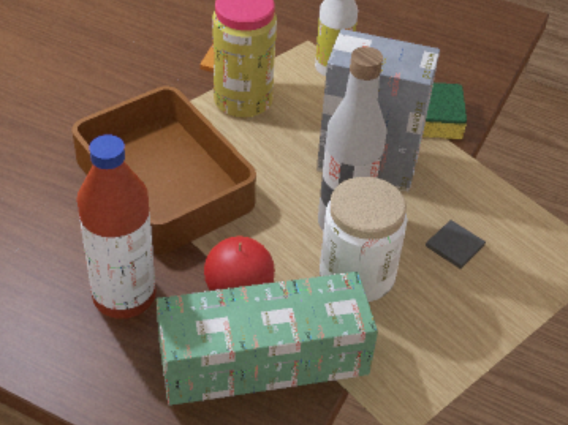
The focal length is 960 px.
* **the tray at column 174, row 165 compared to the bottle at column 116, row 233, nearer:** the bottle
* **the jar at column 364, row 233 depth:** 91 cm
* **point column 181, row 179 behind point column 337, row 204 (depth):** 17 cm
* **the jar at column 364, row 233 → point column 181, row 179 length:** 27 cm
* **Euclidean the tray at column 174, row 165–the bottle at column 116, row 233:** 25 cm
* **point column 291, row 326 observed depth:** 88 cm
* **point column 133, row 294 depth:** 94 cm
